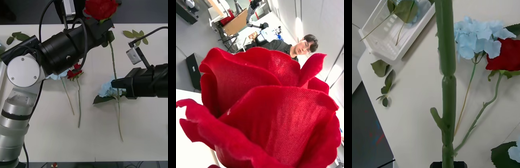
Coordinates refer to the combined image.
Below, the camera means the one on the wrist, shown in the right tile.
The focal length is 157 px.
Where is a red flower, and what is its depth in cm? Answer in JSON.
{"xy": [508, 54], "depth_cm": 29.2}
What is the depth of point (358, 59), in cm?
191.5
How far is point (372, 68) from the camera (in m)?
0.766
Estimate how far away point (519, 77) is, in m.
0.328
